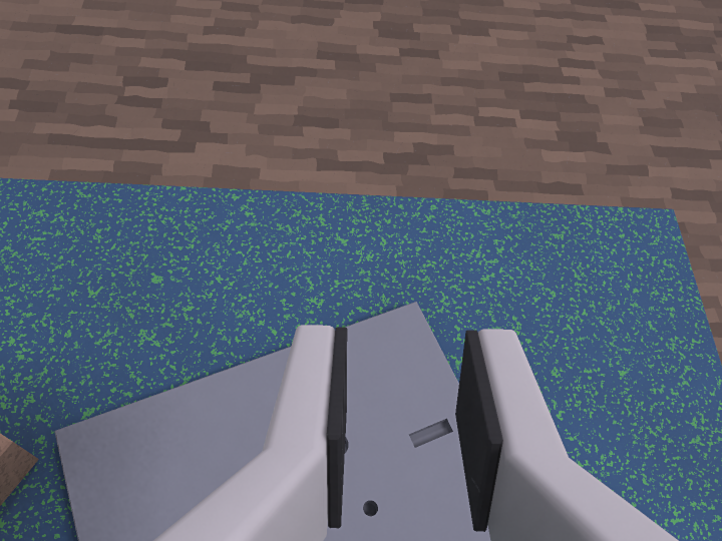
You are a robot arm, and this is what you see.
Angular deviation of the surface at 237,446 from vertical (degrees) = 90°
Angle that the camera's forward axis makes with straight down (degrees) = 30°
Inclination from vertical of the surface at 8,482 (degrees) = 0°
